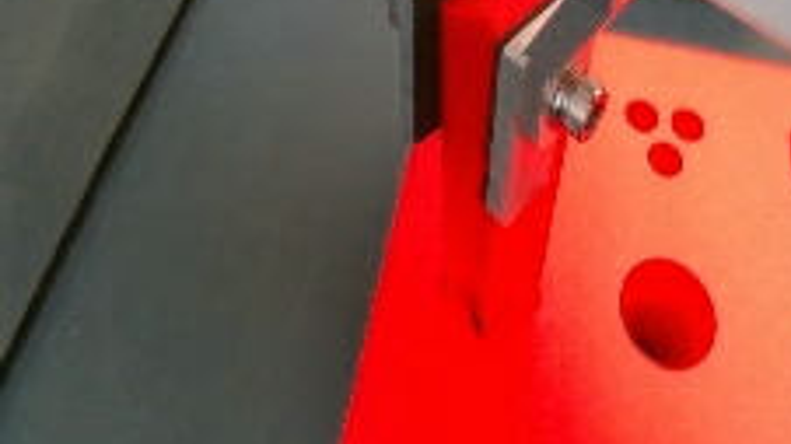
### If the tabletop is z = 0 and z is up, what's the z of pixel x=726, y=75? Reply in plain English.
Its height is 1.9 inches.

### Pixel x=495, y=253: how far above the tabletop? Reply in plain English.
It's 3.4 inches up.

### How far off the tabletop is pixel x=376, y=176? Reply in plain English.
It's 0.0 inches up.

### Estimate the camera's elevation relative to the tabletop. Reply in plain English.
It's 9.0 inches up.

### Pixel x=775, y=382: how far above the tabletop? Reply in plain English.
It's 1.9 inches up.

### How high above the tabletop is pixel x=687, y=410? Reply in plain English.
Its height is 1.9 inches.

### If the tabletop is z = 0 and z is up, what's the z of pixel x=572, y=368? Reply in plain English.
Its height is 1.9 inches.

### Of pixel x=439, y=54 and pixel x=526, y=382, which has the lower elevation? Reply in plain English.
Pixel x=526, y=382 is lower.

